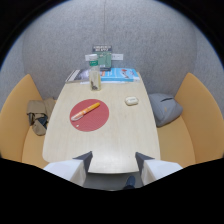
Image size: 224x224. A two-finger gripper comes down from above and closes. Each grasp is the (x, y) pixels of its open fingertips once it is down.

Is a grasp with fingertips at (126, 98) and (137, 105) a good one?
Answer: Yes

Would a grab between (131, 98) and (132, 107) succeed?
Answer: Yes

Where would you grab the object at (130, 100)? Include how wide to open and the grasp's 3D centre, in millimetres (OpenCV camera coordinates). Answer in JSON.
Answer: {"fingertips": [[123, 104], [139, 100]], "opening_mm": 88, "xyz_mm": [95, -47, 405]}

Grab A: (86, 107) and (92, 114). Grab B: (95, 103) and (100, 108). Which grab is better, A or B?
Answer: A

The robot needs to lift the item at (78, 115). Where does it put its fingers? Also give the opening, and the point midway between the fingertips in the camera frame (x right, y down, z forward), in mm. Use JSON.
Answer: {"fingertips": [[77, 111], [87, 118]], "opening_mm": 64, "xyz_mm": [-123, 10, 352]}

